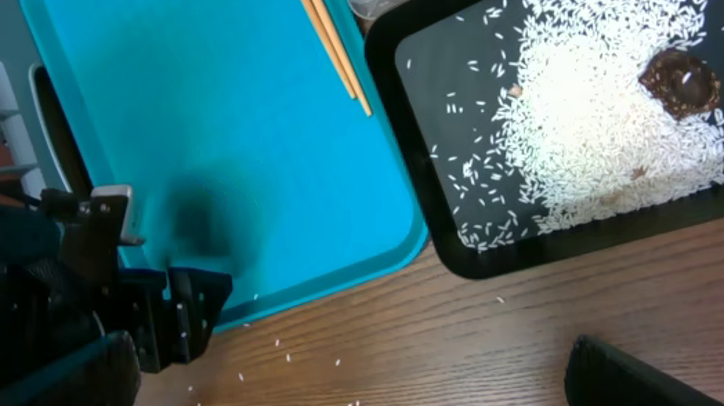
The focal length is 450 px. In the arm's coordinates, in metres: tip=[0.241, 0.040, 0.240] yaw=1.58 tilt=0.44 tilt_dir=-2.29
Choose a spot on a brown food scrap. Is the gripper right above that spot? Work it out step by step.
Brown food scrap: at (680, 82)
Going straight down, the gripper lands at: (465, 197)
Offset right in the image ≈ 0.120 m
Offset up in the image ≈ 0.076 m
Image right, in the arm's axes = (cos(yaw), sin(yaw)) = (cos(1.58), sin(1.58)) = (-0.009, 1.000)
Image up, in the arm's axes = (-sin(yaw), cos(yaw)) = (-1.000, -0.009)
Move = offset right × image right + offset up × image up = 0.120 × (-0.009, 1.000) + 0.076 × (-1.000, -0.009) = (-0.077, 0.119) m
Goal = tip + move = (0.241, 0.040) + (-0.077, 0.119) = (0.164, 0.159) m
Length of the move = √((-0.077)² + 0.119²) = 0.142 m
Lined up (within 0.02 m)? 0.142 ≥ 0.02, so no
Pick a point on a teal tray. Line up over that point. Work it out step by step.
Teal tray: at (217, 120)
Going straight down, the gripper lands at: (465, 197)
Offset right in the image ≈ -0.215 m
Offset up in the image ≈ 0.055 m
Image right, in the arm's axes = (cos(yaw), sin(yaw)) = (cos(1.58), sin(1.58)) = (-0.009, 1.000)
Image up, in the arm's axes = (-sin(yaw), cos(yaw)) = (-1.000, -0.009)
Move = offset right × image right + offset up × image up = -0.215 × (-0.009, 1.000) + 0.055 × (-1.000, -0.009) = (-0.053, -0.215) m
Goal = tip + move = (0.241, 0.040) + (-0.053, -0.215) = (0.188, -0.175) m
Length of the move = √((-0.053)² + (-0.215)²) = 0.221 m
Already lined up (within 0.02 m)? 0.221 ≥ 0.02, so no
